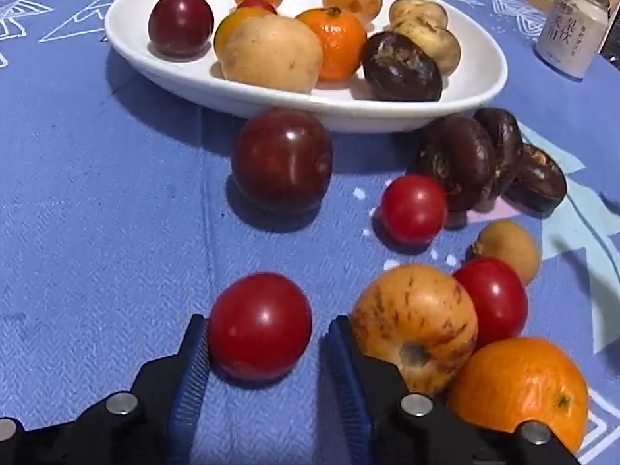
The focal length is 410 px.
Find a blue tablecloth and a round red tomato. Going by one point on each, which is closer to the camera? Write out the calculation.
Blue tablecloth: pixel (12, 204), depth ≈ 15.4 cm
Round red tomato: pixel (259, 326), depth ≈ 10.3 cm
Compare the depths: 10.3 < 15.4
Closer: round red tomato
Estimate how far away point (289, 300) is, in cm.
10.9
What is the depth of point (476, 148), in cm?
14.4
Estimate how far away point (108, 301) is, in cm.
13.1
